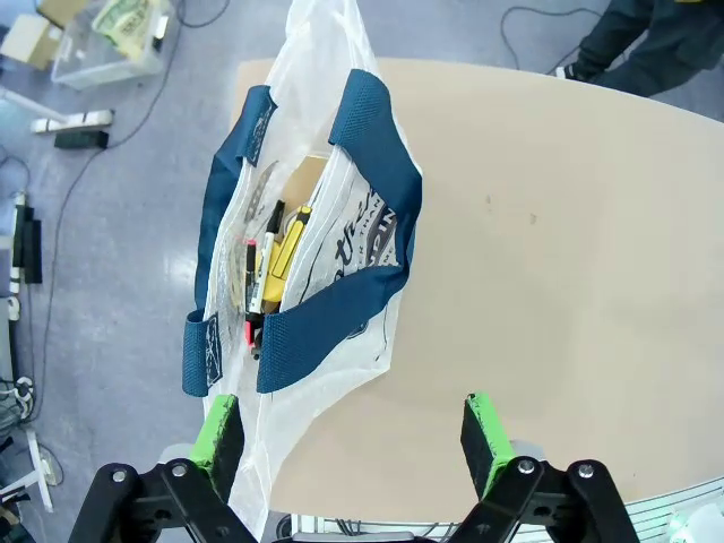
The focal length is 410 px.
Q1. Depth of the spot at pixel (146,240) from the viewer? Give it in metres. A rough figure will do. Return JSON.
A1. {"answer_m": 1.5}

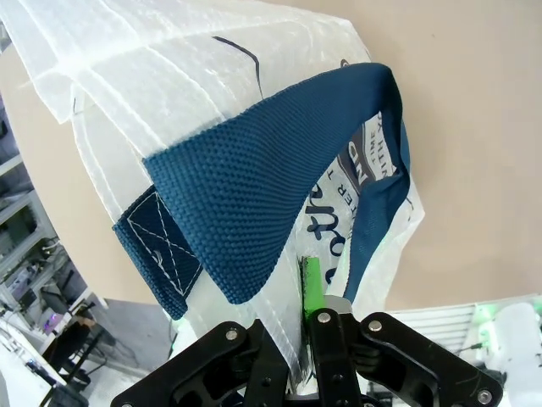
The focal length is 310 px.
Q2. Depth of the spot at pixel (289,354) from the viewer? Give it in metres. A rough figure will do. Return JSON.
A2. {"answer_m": 0.1}

